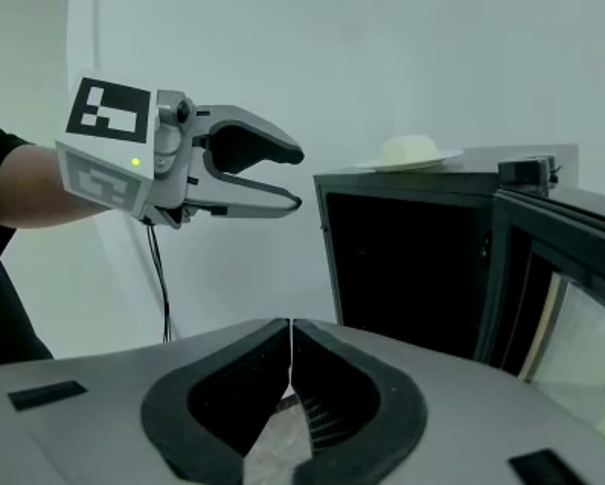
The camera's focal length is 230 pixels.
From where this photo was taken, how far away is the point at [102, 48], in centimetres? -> around 41.4 cm
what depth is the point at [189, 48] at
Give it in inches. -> around 20.2 in
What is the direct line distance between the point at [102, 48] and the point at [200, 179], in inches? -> around 31.8 in
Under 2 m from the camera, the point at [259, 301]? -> yes
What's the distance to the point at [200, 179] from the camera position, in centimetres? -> around 16.5 cm
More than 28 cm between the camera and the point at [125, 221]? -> yes
